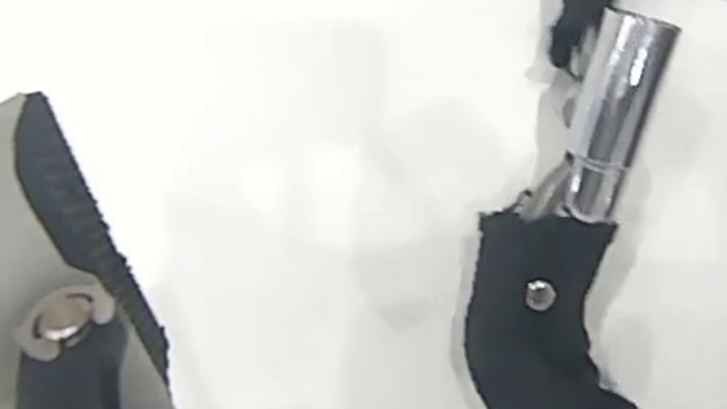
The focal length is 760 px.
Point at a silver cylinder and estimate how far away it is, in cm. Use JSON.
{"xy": [628, 55], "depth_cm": 17.3}
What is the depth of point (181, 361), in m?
0.196
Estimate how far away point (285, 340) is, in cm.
19.7
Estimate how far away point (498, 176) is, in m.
0.207
